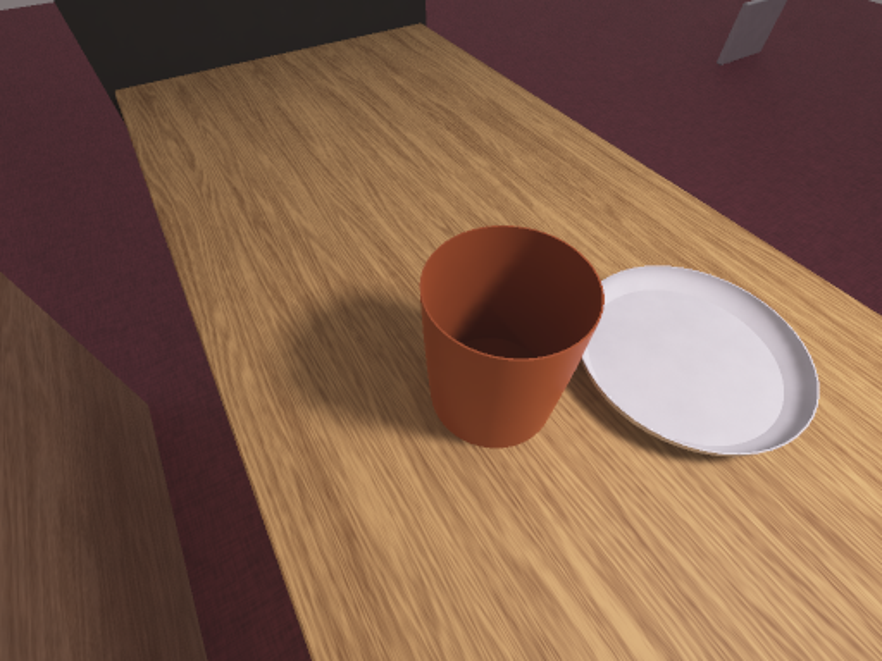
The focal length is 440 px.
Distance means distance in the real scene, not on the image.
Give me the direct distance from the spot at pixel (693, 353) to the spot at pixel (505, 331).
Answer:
roughly 163 mm
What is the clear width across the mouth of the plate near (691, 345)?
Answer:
roughly 184 mm
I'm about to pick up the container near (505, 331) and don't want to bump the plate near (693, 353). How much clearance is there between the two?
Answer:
roughly 22 mm
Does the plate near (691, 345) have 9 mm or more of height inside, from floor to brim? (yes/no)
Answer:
yes
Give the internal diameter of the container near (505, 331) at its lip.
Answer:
roughly 107 mm
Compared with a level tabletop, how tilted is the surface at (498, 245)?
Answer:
roughly 89 degrees
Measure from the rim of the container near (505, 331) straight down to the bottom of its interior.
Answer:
roughly 120 mm
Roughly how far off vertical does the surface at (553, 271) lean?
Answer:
roughly 1 degree
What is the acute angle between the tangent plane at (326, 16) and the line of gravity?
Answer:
roughly 0 degrees
